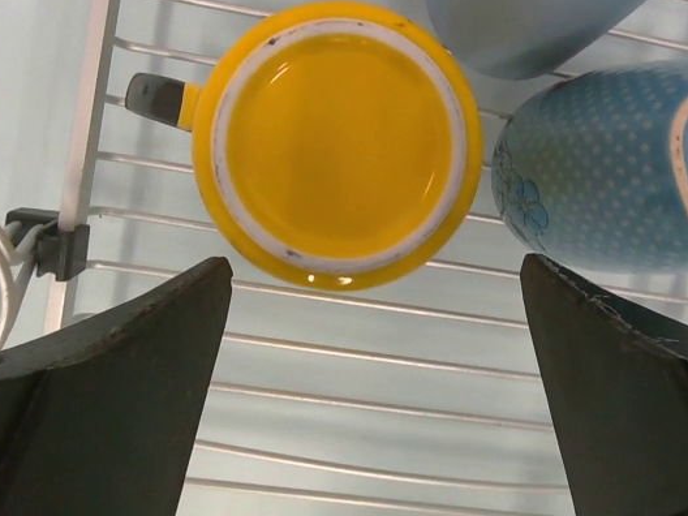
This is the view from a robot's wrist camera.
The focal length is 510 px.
Input: What forward advance puts the fingertips level with the blue handled mug at (611, 184)? (Unit: inches) Reply in plain English.
Output: Moving straight along its axis, the tool tip reaches the level of the blue handled mug at (611, 184) after 0.7 inches.
Input: Tell me the distance between the camera and the yellow mug at (338, 143). (Unit: inches) Reply in plain English.
Output: Looking through the camera, the yellow mug at (338, 143) is about 5.8 inches away.
Input: Left/right offset of the dish rack at (351, 412) with respect to the end effector? (Unit: inches) Reply in plain English.
Output: For the fingers to line up with the dish rack at (351, 412), the hand should shift 0.6 inches left.
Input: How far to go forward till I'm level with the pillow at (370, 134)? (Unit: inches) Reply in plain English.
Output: I can't see the pillow here.
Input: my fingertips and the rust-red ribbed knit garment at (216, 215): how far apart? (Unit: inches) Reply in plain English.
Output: I can't answer that: there isn't a rust-red ribbed knit garment in the photo.
